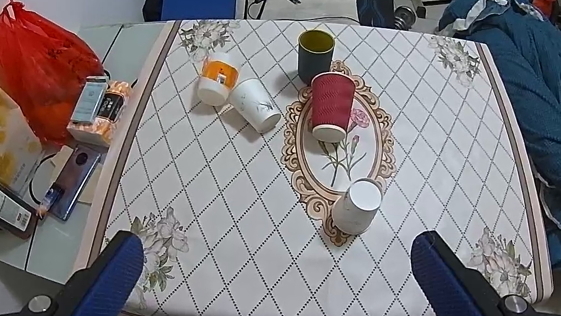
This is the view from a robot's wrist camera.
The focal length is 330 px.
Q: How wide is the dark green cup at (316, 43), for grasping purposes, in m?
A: 0.067 m
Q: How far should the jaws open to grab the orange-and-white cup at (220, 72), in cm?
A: 7.5 cm
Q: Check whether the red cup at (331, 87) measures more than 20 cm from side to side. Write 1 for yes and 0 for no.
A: 0
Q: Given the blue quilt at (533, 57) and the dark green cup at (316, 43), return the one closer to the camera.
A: the dark green cup
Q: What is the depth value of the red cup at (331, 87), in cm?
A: 61.4 cm
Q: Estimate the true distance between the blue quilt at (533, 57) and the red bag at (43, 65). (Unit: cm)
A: 203.5 cm
